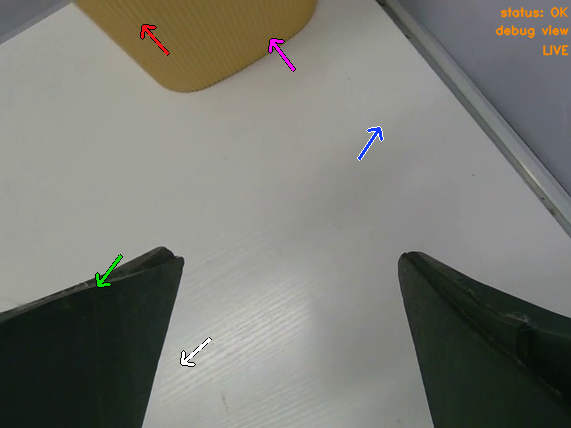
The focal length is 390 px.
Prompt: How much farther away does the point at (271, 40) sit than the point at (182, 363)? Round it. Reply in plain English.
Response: In this image, the point at (271, 40) is behind the point at (182, 363) by roughly 5 centimeters.

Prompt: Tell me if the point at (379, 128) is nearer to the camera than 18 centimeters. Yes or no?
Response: No.

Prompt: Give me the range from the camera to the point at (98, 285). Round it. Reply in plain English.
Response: Seen from the camera, the point at (98, 285) lies at a depth of 10 centimeters.

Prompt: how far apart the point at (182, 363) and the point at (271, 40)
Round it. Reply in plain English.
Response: The distance from the point at (182, 363) to the point at (271, 40) is 30 centimeters.

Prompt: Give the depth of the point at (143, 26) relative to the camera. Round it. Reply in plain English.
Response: In camera coordinates, the point at (143, 26) has a depth of 30 centimeters.

